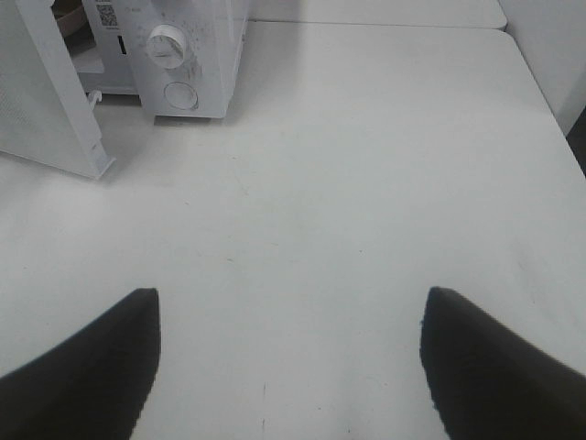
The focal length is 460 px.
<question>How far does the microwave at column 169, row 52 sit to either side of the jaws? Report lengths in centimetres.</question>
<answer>10.9 centimetres to the left</answer>
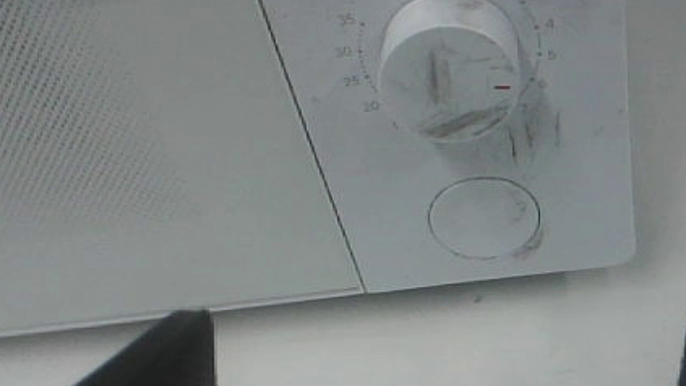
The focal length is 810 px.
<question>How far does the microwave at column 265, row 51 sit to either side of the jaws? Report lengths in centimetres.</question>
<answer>4.7 centimetres to the left</answer>
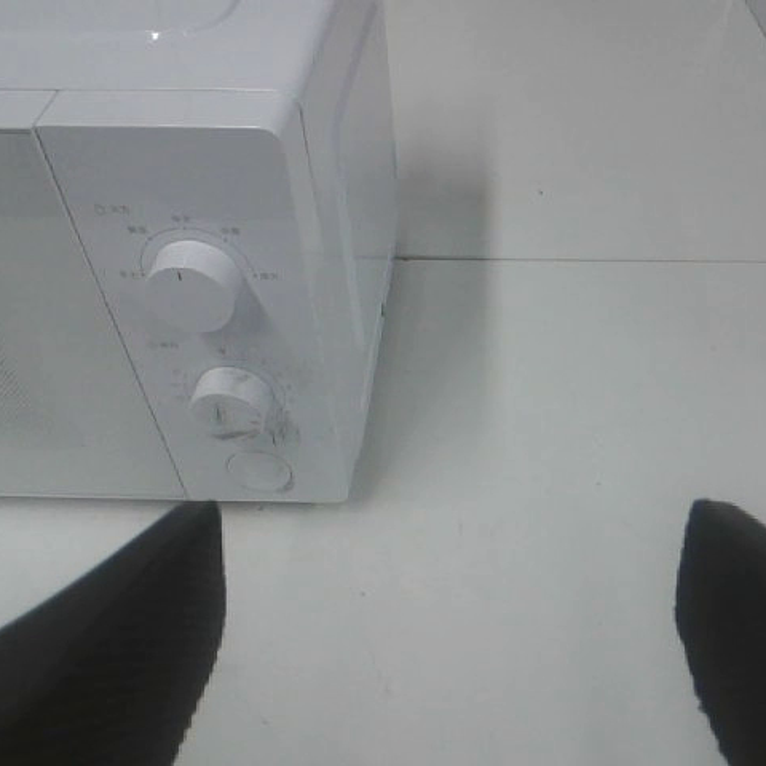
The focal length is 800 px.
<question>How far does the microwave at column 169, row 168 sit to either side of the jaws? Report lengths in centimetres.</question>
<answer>10.3 centimetres to the left</answer>
